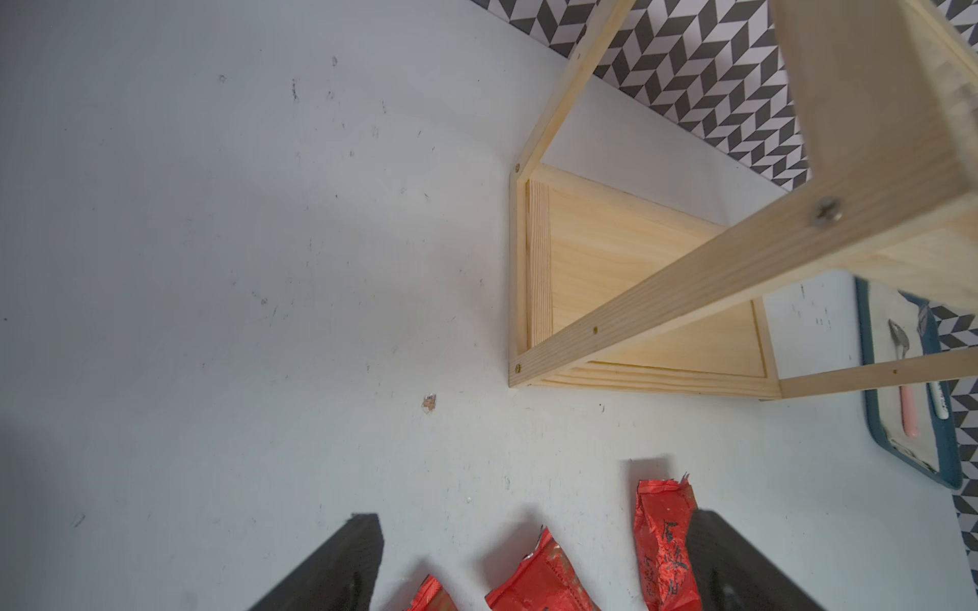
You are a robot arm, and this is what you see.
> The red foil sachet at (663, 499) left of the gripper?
No.
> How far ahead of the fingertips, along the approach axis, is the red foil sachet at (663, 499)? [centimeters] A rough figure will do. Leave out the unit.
13
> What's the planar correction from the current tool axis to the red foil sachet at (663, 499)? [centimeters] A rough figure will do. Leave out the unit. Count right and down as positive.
12, 16
